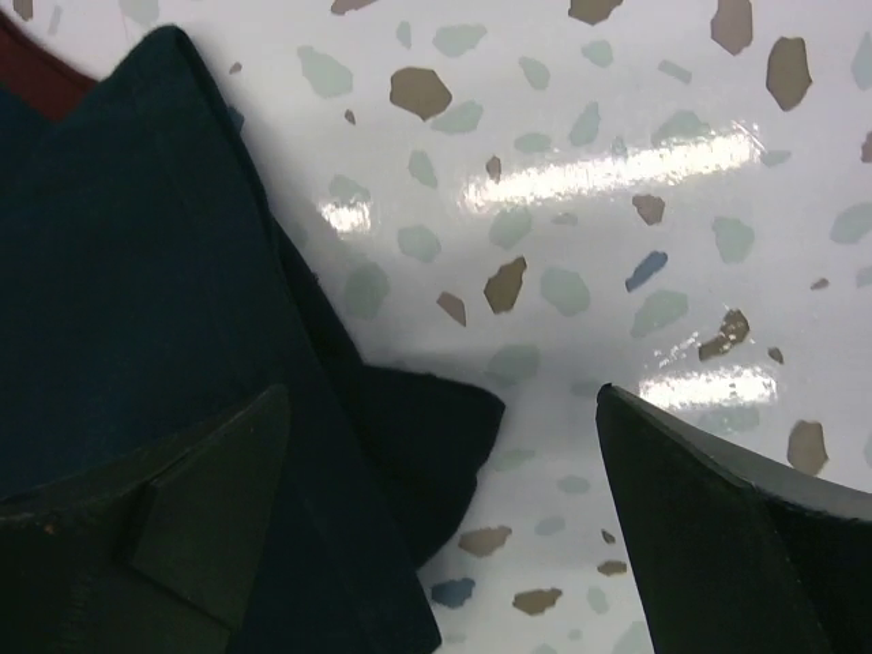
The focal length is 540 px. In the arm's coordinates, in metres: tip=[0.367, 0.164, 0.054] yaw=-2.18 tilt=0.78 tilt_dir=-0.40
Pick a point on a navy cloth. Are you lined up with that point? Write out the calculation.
Navy cloth: at (161, 300)
Going straight down, the gripper lands at: (466, 371)
Gap right in the picture ≈ -0.110 m
Gap up in the picture ≈ 0.025 m
Picture right, in the arm's axes = (cos(yaw), sin(yaw)) = (cos(-2.18), sin(-2.18)) = (-0.572, -0.820)
Picture up, in the arm's axes = (-sin(yaw), cos(yaw)) = (0.820, -0.572)
Move = gap right * picture right + gap up * picture up = -0.110 * (-0.572, -0.820) + 0.025 * (0.820, -0.572) = (0.083, 0.076) m
Target = tip + move = (0.367, 0.164) + (0.083, 0.076) = (0.450, 0.240) m
Distance to move = sqrt(0.083^2 + 0.076^2) = 0.113 m
Lined up (within 0.02 m)? 0.113 >= 0.02, so no
